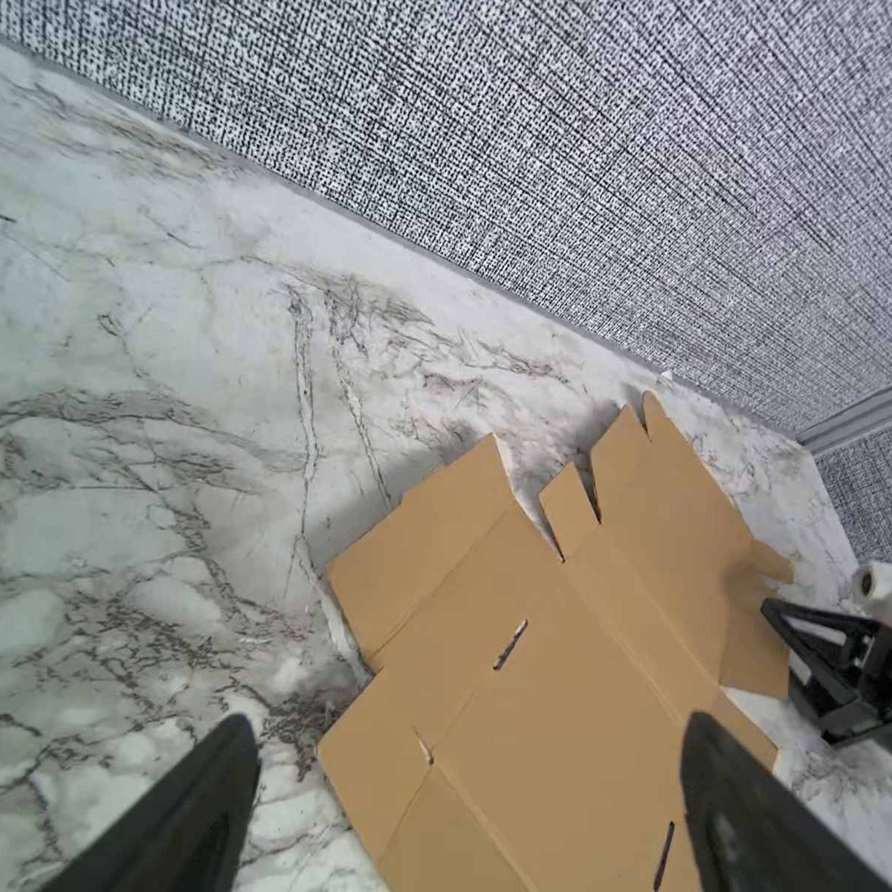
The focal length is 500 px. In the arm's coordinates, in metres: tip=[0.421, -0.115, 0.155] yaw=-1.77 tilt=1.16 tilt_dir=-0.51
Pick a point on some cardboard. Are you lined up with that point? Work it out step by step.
Cardboard: pixel (545, 655)
Where the gripper would land, going straight down: (253, 773)
Offset right in the image ≈ 0.155 m
Offset up in the image ≈ 0.061 m
Image right, in the arm's axes = (cos(yaw), sin(yaw)) = (cos(-1.77), sin(-1.77)) = (-0.198, -0.980)
Image up, in the arm's axes = (-sin(yaw), cos(yaw)) = (0.980, -0.198)
Move = offset right × image right + offset up × image up = 0.155 × (-0.198, -0.980) + 0.061 × (0.980, -0.198) = (0.029, -0.164) m
New position = tip + move = (0.421, -0.115) + (0.029, -0.164) = (0.450, -0.279) m
Distance to move = √(0.029² + (-0.164)²) = 0.167 m
Lined up (within 0.02 m)? 0.167 ≥ 0.02, so no
